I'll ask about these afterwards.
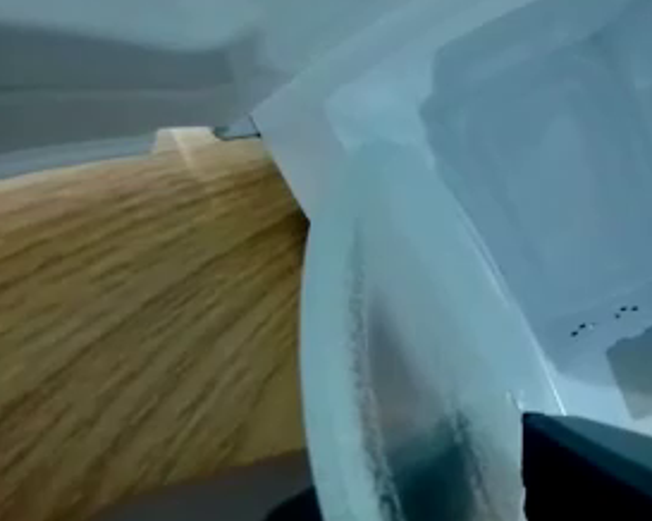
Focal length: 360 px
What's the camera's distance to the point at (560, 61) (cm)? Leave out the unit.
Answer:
24.9
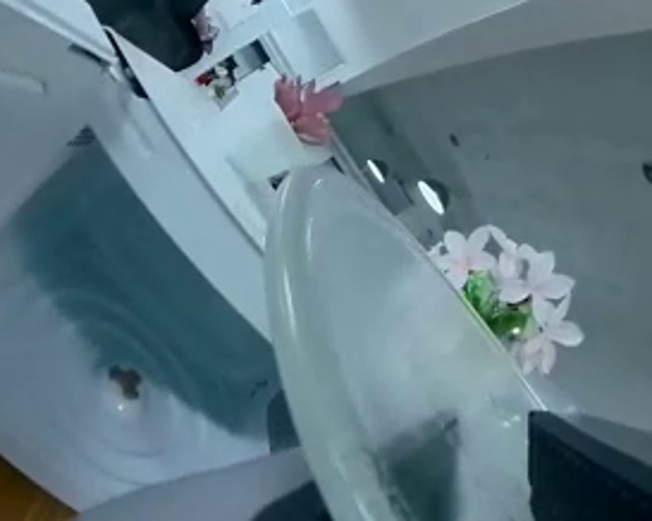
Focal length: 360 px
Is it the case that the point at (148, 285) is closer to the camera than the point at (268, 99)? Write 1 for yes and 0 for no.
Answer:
0
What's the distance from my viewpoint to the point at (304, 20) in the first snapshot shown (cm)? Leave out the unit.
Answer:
8.5
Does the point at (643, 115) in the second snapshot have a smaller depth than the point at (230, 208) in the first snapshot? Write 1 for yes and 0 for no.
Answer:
0
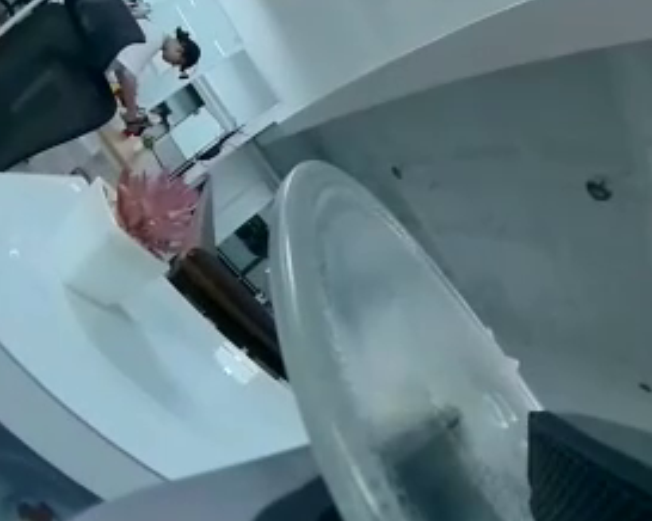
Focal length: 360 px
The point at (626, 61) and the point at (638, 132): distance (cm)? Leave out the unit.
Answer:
44.2
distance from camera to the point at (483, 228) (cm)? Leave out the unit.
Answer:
336.4
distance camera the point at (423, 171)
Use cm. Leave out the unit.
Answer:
360.7
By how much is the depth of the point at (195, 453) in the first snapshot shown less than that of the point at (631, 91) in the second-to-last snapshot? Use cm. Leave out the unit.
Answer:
140.1
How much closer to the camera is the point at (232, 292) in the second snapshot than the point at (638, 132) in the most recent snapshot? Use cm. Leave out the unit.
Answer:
122.9
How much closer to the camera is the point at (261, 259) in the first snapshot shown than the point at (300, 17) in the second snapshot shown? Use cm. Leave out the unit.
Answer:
396.5
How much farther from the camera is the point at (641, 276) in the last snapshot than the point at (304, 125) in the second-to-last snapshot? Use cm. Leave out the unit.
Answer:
177.2
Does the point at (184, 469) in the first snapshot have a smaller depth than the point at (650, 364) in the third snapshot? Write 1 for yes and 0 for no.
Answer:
1
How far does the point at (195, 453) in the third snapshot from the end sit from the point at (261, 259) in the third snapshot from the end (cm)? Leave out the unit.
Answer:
7.1
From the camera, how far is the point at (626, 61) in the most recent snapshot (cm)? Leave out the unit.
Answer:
125.9
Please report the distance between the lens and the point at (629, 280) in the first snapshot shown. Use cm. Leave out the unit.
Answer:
28.8
